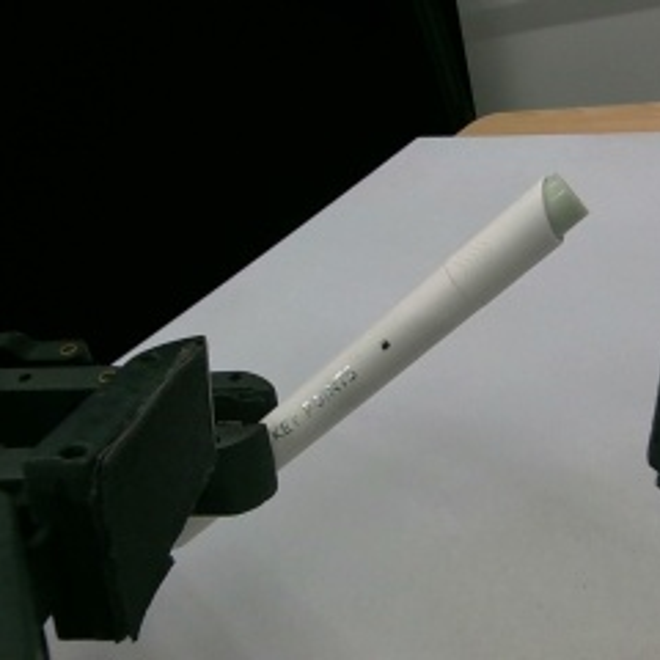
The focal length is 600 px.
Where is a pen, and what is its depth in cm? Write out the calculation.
Pixel: (416, 309)
Endpoints: (274, 447), (573, 192)
Apparent size = √((573 - 274)² + (447 - 192)²) = 393 px
Real size ≈ 8.8 cm
Depth = focal length × real size / apparent size = 600 × 8.8 / 393 = 13.4 cm
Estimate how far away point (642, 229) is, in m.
0.341
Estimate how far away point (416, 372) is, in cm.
31.9
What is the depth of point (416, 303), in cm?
12.4
